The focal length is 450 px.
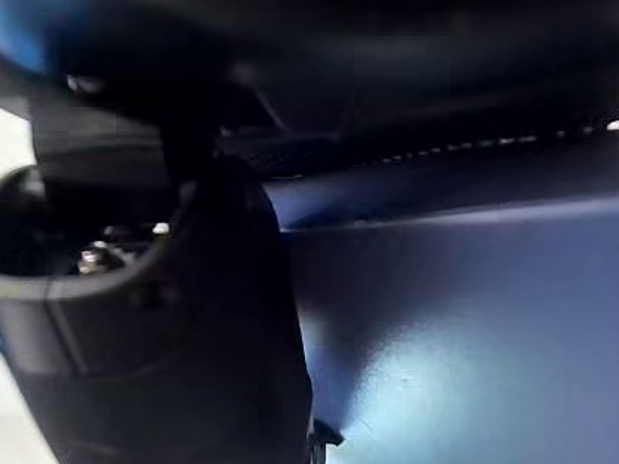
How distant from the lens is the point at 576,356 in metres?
0.06

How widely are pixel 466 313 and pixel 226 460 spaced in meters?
0.04

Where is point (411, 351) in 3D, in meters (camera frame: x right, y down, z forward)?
(0.017, 0.020, 0.072)

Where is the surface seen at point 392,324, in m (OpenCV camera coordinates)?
(0.014, 0.015, 0.072)

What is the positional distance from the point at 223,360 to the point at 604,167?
0.05 m

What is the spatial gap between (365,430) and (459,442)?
21mm

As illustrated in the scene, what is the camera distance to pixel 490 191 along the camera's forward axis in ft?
0.19

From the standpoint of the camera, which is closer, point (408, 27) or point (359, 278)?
point (408, 27)

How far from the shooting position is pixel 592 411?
0.06 m

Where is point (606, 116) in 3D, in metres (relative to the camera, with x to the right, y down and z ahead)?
(0.042, -0.017, 0.061)

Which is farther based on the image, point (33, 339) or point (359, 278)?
point (359, 278)

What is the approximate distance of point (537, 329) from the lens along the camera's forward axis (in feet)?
0.19

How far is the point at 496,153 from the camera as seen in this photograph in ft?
0.22

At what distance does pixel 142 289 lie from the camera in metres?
0.05

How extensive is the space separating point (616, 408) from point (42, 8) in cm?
8.3

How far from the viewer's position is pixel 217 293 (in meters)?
0.05

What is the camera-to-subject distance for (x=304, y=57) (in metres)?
0.05

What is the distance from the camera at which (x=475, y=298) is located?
61mm

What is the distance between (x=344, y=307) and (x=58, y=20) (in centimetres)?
5.3

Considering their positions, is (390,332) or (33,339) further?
(390,332)
